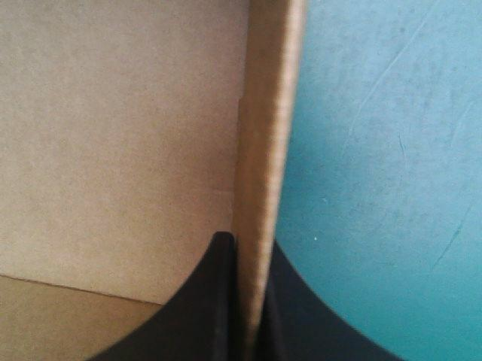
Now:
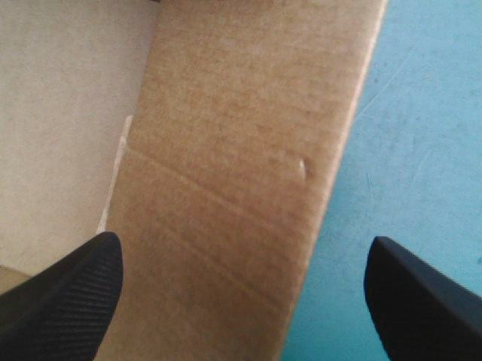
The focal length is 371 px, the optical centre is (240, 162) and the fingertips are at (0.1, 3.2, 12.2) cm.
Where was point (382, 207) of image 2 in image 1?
[419, 171]
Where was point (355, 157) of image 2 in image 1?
[385, 119]
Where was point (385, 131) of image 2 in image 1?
[418, 86]
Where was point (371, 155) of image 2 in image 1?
[403, 115]
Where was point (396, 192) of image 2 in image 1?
[434, 153]
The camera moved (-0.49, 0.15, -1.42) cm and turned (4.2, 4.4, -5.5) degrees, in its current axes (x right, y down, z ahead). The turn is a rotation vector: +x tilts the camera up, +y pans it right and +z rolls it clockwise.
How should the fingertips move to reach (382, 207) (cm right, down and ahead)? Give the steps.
Same point in image 1: (419, 171)
Lens distortion: small
With the camera's turn undone = (419, 171) rotated by (-4.2, -4.4, 5.5) degrees = (383, 213)
Shift in y = 213 - 207 = 6 px, too small to triangulate
Depth ≈ 20.9 cm
Right of the camera = (x - centre x) · depth / focal length = (382 - 240) · 20.9 / 371 = 8.0 cm
Down from the camera = (y - centre y) · depth / focal length = (207 - 162) · 20.9 / 371 = 2.5 cm
Offset = (right, down, depth) - fingertips = (8.0, 2.5, 20.9) - (0.1, 3.2, 12.2) = (7.9, -0.7, 8.7) cm
Between the fingers? no
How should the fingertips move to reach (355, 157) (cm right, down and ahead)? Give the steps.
Same point in image 1: (385, 119)
Lens distortion: small
With the camera's turn undone = (385, 119) rotated by (-4.2, -4.4, 5.5) degrees = (355, 159)
Shift in y = 159 - 157 = 2 px, too small to triangulate
Depth ≈ 20.8 cm
Right of the camera = (x - centre x) · depth / focal length = (355 - 240) · 20.8 / 371 = 6.4 cm
Down from the camera = (y - centre y) · depth / focal length = (157 - 162) · 20.8 / 371 = -0.3 cm
Offset = (right, down, depth) - fingertips = (6.4, -0.3, 20.8) - (0.1, 3.2, 12.2) = (6.3, -3.5, 8.6) cm
Between the fingers? no
